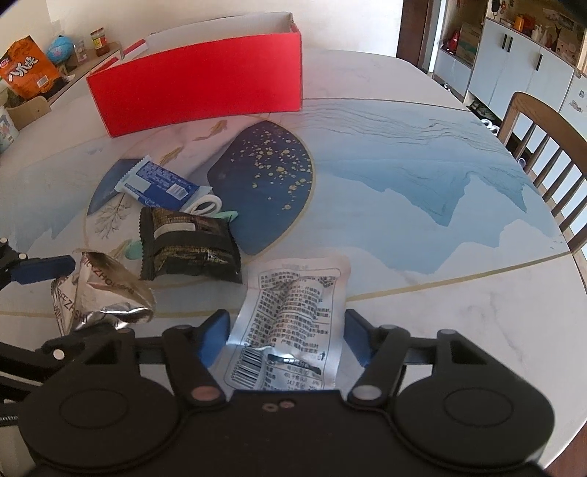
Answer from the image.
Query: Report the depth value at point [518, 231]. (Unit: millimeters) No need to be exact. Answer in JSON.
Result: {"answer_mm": 204}
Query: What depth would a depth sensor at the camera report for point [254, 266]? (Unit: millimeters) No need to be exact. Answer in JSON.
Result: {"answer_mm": 192}
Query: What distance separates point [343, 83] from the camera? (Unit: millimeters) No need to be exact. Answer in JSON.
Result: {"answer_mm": 371}
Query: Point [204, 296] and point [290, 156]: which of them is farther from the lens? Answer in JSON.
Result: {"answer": "point [290, 156]"}
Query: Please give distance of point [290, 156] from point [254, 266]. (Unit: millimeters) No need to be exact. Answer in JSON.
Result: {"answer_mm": 128}
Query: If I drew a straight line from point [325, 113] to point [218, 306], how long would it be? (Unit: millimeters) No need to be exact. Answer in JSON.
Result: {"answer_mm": 265}
